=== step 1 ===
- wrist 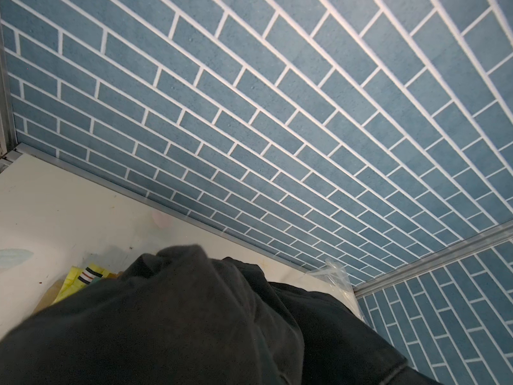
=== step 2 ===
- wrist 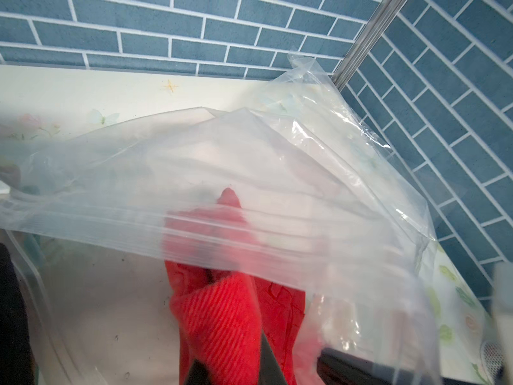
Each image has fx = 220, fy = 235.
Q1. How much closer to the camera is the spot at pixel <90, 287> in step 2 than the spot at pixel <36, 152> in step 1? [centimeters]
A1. 22.2

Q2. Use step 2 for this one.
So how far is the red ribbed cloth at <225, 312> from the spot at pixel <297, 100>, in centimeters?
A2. 55.6

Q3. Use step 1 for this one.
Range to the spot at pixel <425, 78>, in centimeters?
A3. 42.2

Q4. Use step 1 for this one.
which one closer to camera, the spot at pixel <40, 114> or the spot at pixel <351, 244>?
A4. spot at pixel <40, 114>

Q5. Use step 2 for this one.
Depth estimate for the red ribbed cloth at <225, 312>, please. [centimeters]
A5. 6.6

